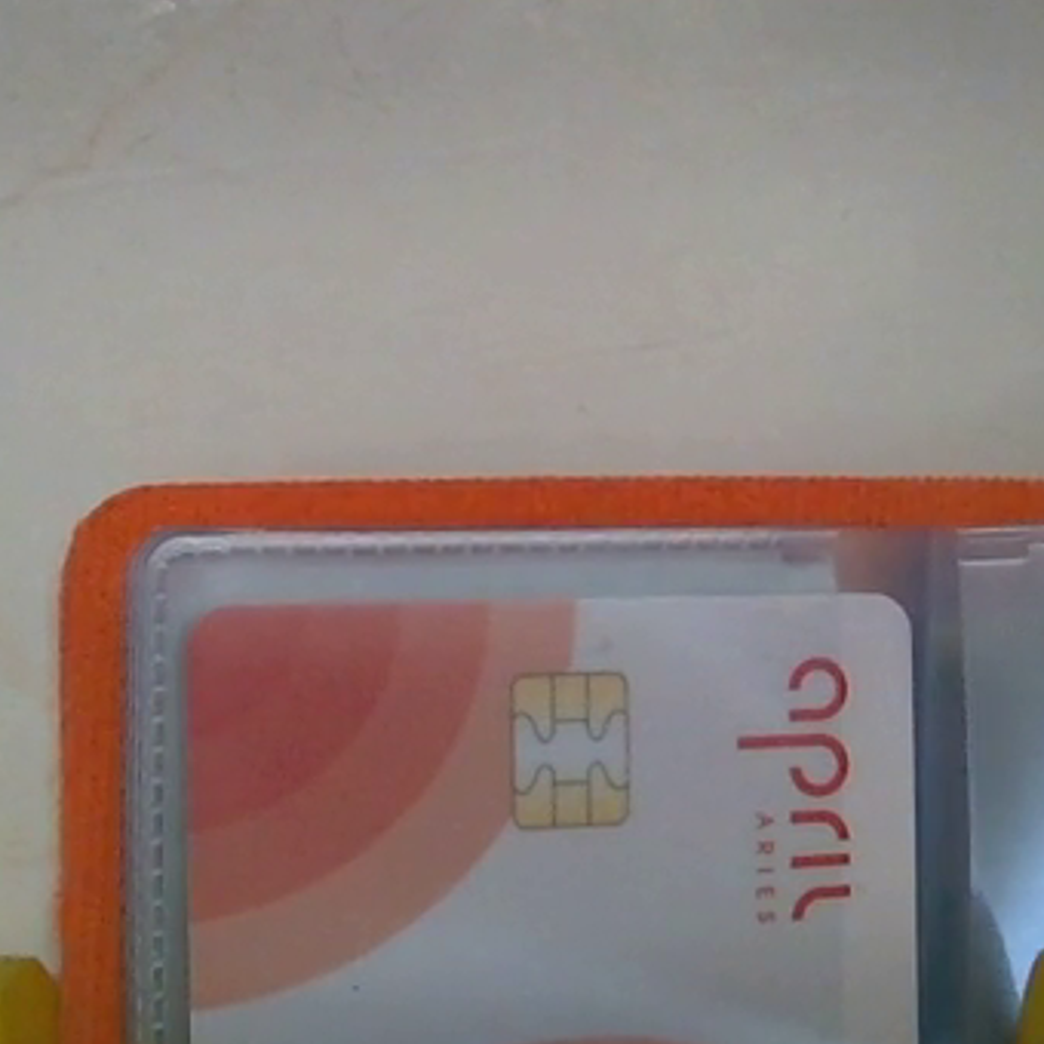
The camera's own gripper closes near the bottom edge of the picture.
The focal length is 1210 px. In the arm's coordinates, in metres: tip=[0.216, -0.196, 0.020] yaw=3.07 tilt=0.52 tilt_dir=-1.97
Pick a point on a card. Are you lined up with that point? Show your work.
Card: pixel (557, 867)
Spot straight below the gripper: (540, 1015)
Gap right in the picture ≈ 0.001 m
Gap up in the picture ≈ 0.012 m
Picture right, in the arm's axes = (cos(yaw), sin(yaw)) = (cos(3.07), sin(3.07)) = (-0.997, 0.072)
Picture up, in the arm's axes = (-sin(yaw), cos(yaw)) = (-0.072, -0.997)
Move = gap right × picture right + gap up × picture up = 0.001 × (-0.997, 0.072) + 0.012 × (-0.072, -0.997) = (-0.002, -0.012) m
New position = tip + move = (0.216, -0.196) + (-0.002, -0.012) = (0.214, -0.208) m
Distance to move = √((-0.002)² + (-0.012)²) = 0.012 m
Lined up (within 0.02 m)? 0.012 < 0.02, so yes
